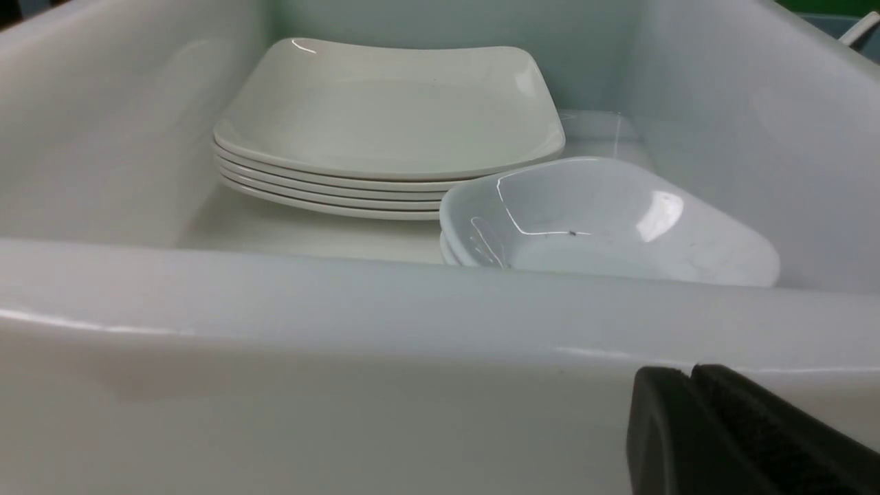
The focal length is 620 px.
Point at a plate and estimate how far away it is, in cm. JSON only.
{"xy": [346, 111], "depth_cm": 48.2}
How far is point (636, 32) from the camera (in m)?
0.539
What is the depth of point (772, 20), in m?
0.340
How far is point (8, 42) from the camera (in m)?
0.279
